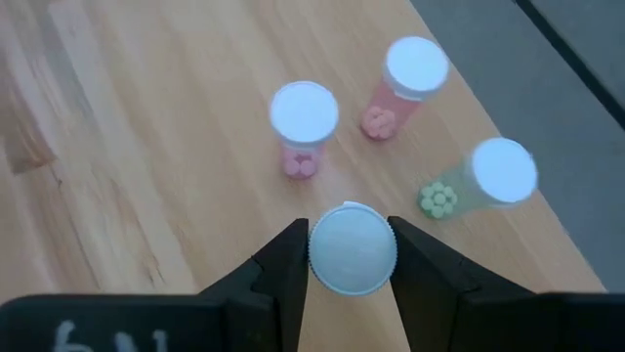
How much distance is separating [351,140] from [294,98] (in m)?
0.07

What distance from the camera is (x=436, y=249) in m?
0.08

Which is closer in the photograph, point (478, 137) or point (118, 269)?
point (478, 137)

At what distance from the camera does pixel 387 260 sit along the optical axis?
0.09 meters

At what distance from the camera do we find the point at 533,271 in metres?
0.17

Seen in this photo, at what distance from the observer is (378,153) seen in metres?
0.18

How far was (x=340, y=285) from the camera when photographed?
8.6cm

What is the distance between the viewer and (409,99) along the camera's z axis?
13.4 centimetres

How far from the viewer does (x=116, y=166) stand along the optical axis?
0.32 metres

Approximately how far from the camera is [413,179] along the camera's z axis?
7.19 inches

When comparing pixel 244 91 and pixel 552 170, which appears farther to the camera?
pixel 552 170

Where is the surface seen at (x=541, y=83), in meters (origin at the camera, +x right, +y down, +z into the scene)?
(0.979, -0.410, 1.371)

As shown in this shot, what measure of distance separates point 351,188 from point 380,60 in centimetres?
8.7

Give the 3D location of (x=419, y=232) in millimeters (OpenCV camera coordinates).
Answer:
(30, 16, 93)

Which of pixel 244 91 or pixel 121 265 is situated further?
pixel 121 265

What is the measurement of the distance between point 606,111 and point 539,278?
5.487 feet

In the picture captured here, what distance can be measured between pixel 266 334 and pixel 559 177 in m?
1.55

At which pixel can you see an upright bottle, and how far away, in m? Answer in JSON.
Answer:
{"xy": [352, 248], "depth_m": 0.089}
